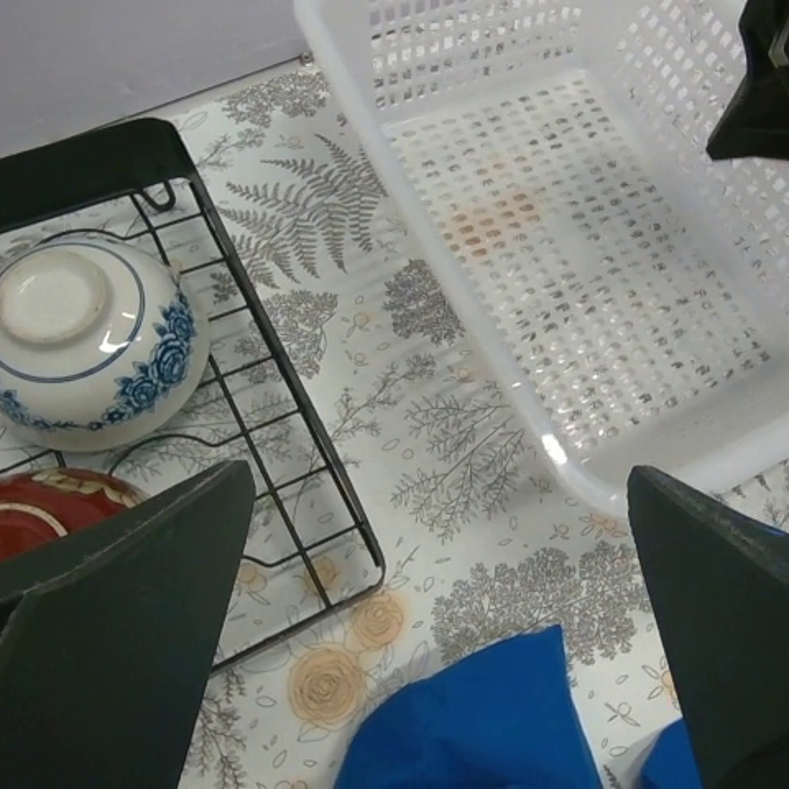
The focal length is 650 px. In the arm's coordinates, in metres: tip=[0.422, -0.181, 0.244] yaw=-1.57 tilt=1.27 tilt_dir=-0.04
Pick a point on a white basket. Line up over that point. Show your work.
White basket: at (681, 313)
Going straight down, the gripper lands at: (384, 587)
Error right in the picture ≈ 0.191 m
Error up in the picture ≈ 0.182 m
Picture right, in the arm's axes = (cos(yaw), sin(yaw)) = (cos(-1.57), sin(-1.57)) = (0.001, -1.000)
Picture up, in the arm's axes = (-sin(yaw), cos(yaw)) = (1.000, 0.001)
Move = error right × picture right + error up × picture up = 0.191 × (0.001, -1.000) + 0.182 × (1.000, 0.001) = (0.182, -0.191) m
New position = tip + move = (0.422, -0.181) + (0.182, -0.191) = (0.604, -0.372) m
Distance to move = √(0.182² + (-0.191)²) = 0.264 m
Lined up already (within 0.02 m)? 0.264 ≥ 0.02, so no
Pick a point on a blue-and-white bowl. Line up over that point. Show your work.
Blue-and-white bowl: at (89, 344)
Going straight down, the gripper lands at: (384, 587)
Error right in the picture ≈ -0.147 m
Error up in the picture ≈ 0.097 m
Picture right, in the arm's axes = (cos(yaw), sin(yaw)) = (cos(-1.57), sin(-1.57)) = (0.001, -1.000)
Picture up, in the arm's axes = (-sin(yaw), cos(yaw)) = (1.000, 0.001)
Move = error right × picture right + error up × picture up = -0.147 × (0.001, -1.000) + 0.097 × (1.000, 0.001) = (0.097, 0.147) m
New position = tip + move = (0.422, -0.181) + (0.097, 0.147) = (0.519, -0.034) m
Distance to move = √(0.097² + 0.147²) = 0.176 m
Lined up already (within 0.02 m)? 0.176 ≥ 0.02, so no
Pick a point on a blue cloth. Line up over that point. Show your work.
Blue cloth: at (492, 722)
Going straight down, the gripper lands at: (384, 587)
Error right in the picture ≈ 0.050 m
Error up in the picture ≈ -0.064 m
Picture right, in the arm's axes = (cos(yaw), sin(yaw)) = (cos(-1.57), sin(-1.57)) = (0.001, -1.000)
Picture up, in the arm's axes = (-sin(yaw), cos(yaw)) = (1.000, 0.001)
Move = error right × picture right + error up × picture up = 0.050 × (0.001, -1.000) + (-0.064) × (1.000, 0.001) = (-0.064, -0.050) m
New position = tip + move = (0.422, -0.181) + (-0.064, -0.050) = (0.358, -0.231) m
Distance to move = √((-0.064)² + (-0.050)²) = 0.081 m
Lined up already (within 0.02 m)? 0.081 ≥ 0.02, so no
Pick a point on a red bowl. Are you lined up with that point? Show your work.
Red bowl: at (17, 513)
Going straight down, the gripper lands at: (384, 587)
Error right in the picture ≈ -0.155 m
Error up in the picture ≈ 0.014 m
Picture right, in the arm's axes = (cos(yaw), sin(yaw)) = (cos(-1.57), sin(-1.57)) = (0.001, -1.000)
Picture up, in the arm's axes = (-sin(yaw), cos(yaw)) = (1.000, 0.001)
Move = error right × picture right + error up × picture up = -0.155 × (0.001, -1.000) + 0.014 × (1.000, 0.001) = (0.014, 0.155) m
New position = tip + move = (0.422, -0.181) + (0.014, 0.155) = (0.436, -0.026) m
Distance to move = √(0.014² + 0.155²) = 0.156 m
Lined up (within 0.02 m)? 0.156 ≥ 0.02, so no
